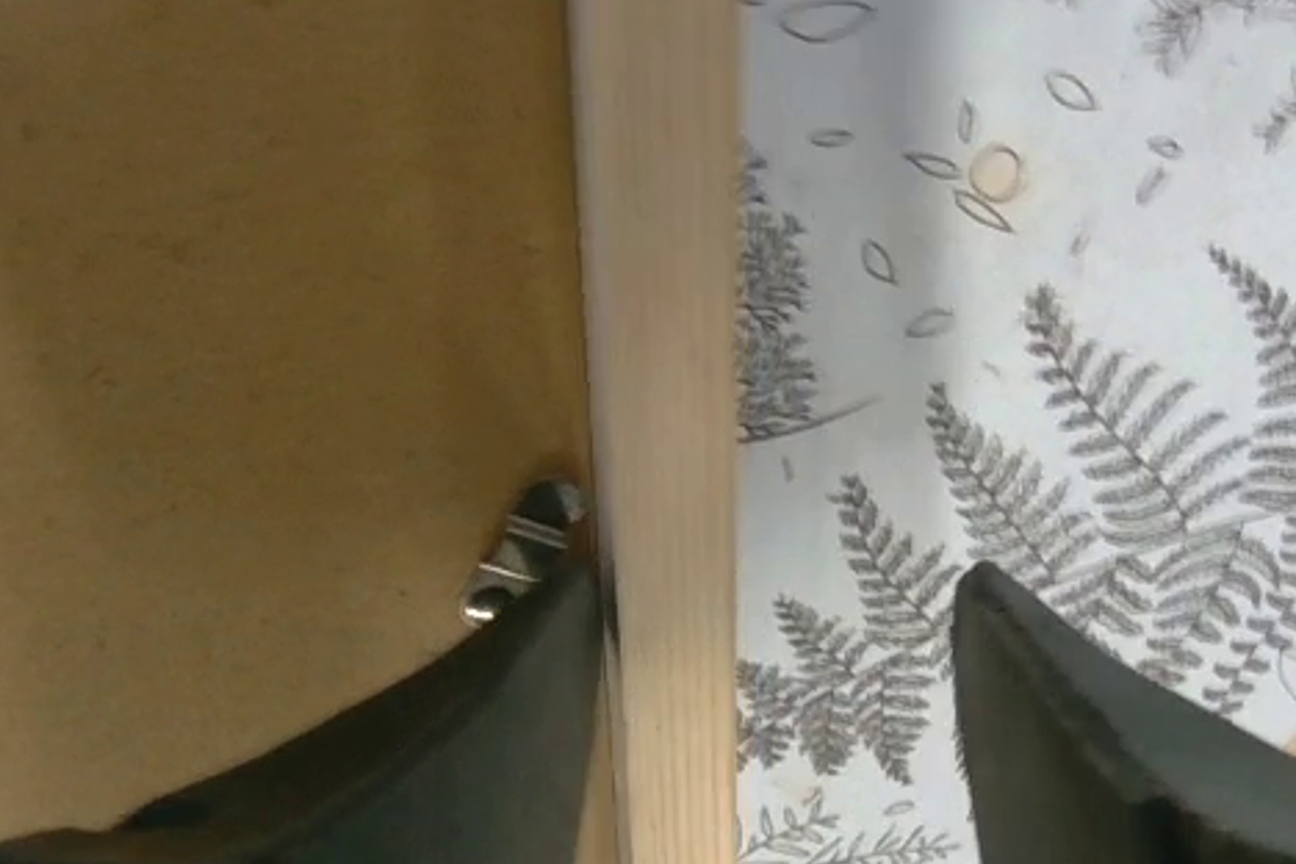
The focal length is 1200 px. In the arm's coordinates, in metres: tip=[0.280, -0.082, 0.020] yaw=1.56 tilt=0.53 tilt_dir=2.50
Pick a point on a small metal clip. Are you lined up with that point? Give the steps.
Small metal clip: at (549, 508)
Where the gripper would land: (726, 511)
Error right in the picture ≈ -0.025 m
Error up in the picture ≈ 0.012 m
Picture right, in the arm's axes = (cos(yaw), sin(yaw)) = (cos(1.56), sin(1.56)) = (0.011, 1.000)
Picture up, in the arm's axes = (-sin(yaw), cos(yaw)) = (-1.000, 0.011)
Move = error right · picture right + error up · picture up = -0.025 · (0.011, 1.000) + 0.012 · (-1.000, 0.011) = (-0.012, -0.025) m
Target = tip + move = (0.280, -0.082) + (-0.012, -0.025) = (0.268, -0.107) m
Length of the move = √((-0.012)² + (-0.025)²) = 0.028 m
Lined up (within 0.02 m)? 0.028 ≥ 0.02, so no
